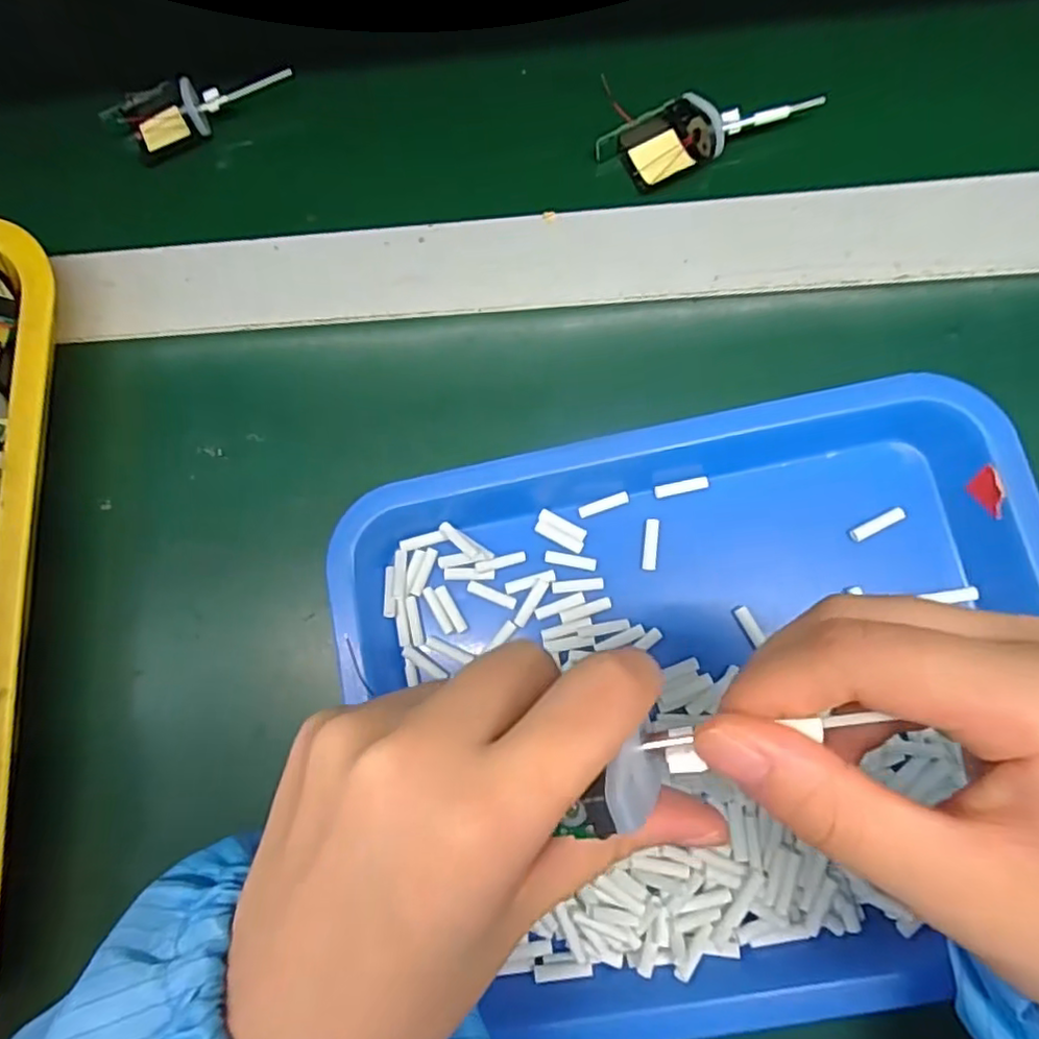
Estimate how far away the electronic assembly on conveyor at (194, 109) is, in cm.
35.3
